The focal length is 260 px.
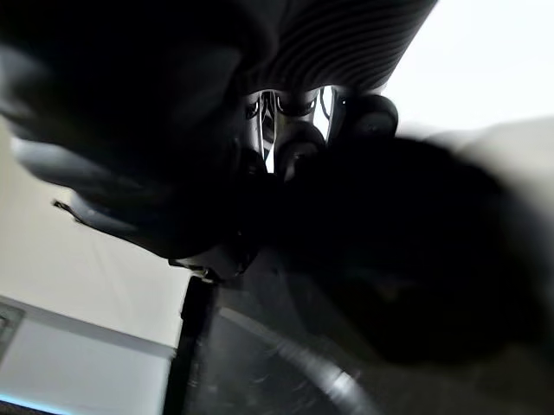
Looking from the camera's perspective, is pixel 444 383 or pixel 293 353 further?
pixel 293 353

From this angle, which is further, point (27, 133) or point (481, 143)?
point (481, 143)

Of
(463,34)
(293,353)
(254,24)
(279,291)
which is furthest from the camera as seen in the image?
(463,34)

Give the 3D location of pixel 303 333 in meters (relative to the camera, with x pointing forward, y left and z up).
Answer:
(0.081, -0.011, -0.036)

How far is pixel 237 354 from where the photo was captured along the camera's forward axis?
3.58 inches

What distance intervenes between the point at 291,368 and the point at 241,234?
0.05 m

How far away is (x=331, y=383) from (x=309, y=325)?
0.02 meters

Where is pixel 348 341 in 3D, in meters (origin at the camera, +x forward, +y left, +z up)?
(0.066, -0.021, -0.031)

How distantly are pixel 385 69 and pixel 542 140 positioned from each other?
0.07 metres

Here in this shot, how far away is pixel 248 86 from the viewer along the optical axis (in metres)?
0.07

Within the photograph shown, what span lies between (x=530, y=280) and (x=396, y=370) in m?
0.10

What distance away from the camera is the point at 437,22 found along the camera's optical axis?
6.69 inches

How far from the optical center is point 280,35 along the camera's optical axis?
60mm

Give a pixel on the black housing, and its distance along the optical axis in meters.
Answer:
(277, 362), 0.074 meters

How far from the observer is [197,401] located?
78 millimetres

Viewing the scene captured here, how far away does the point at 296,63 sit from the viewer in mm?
75

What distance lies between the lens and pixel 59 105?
45mm

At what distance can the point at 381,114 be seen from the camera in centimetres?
8.2
